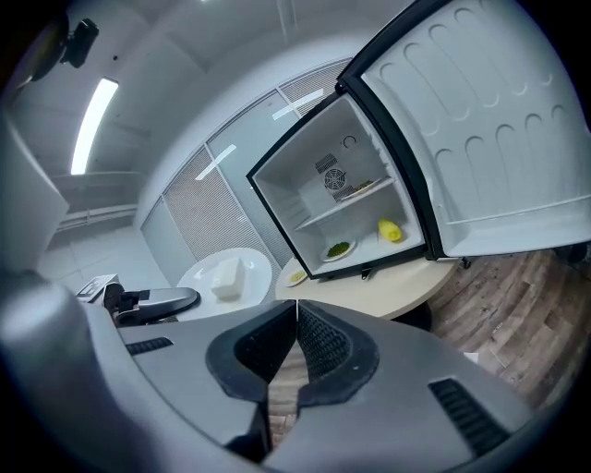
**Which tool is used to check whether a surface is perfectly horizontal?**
A spirit level.

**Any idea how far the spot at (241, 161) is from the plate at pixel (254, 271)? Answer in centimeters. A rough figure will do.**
154 cm

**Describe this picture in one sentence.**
A fisheye view past a gripper's jaws shows a small open fridge with some items inside, standing on a light-coloured table next to a white round table in a bright room.

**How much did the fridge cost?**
The photo can't tell.

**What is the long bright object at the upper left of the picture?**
It is a ceiling light.

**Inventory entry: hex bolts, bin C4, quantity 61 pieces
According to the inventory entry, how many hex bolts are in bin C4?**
There are 61 pieces of hex bolts in bin C4.

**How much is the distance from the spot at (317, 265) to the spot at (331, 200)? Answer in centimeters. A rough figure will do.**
27 cm

